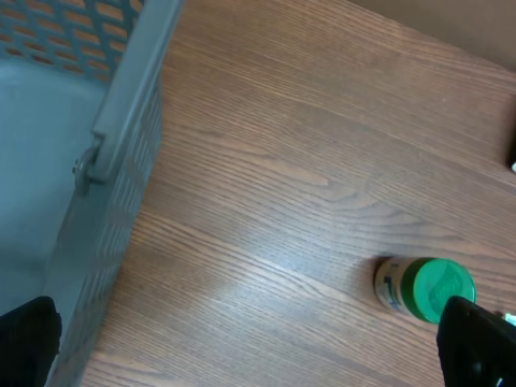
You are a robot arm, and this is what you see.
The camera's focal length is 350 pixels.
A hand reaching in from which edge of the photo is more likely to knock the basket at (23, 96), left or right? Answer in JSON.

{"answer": "left"}

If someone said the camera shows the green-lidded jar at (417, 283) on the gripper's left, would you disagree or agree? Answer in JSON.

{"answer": "disagree"}

